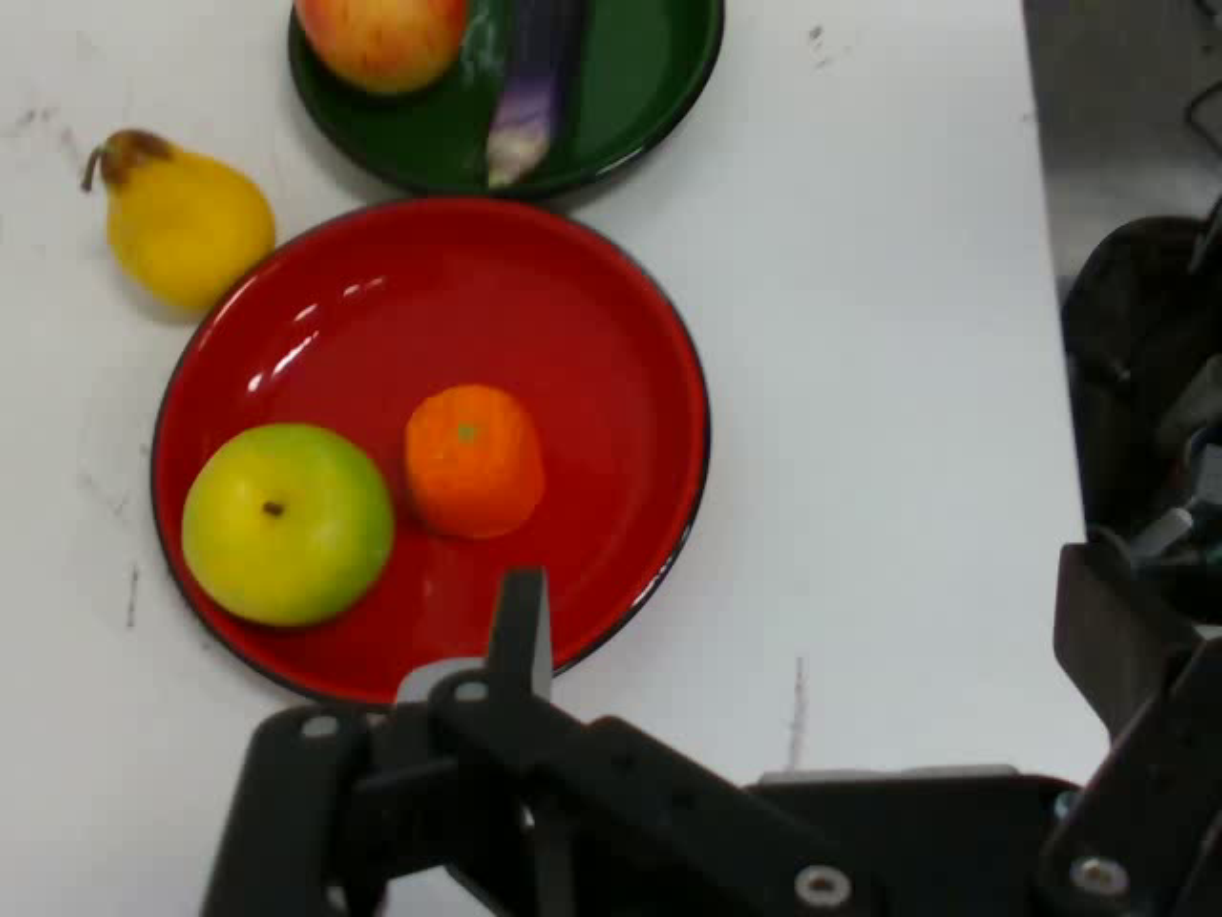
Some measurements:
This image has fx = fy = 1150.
I'm wondering whether the green apple is less wide than 170 millimetres. Yes or no? -> Yes.
How much jaw opening does the orange fruit require (millimeters)? Leave out the unit. -> 58
Which of these is closer to the viewer: the green apple or the green plate near (650, 98)? -> green apple
Distance of the pear from the lens (millimeters)? Leave out the unit. -> 519
